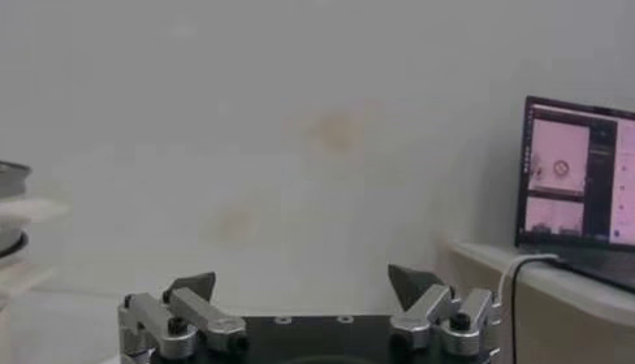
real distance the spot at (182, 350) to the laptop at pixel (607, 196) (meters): 0.870
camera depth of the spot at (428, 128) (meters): 0.820
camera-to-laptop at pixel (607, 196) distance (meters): 0.805
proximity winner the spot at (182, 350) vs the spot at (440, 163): spot at (182, 350)
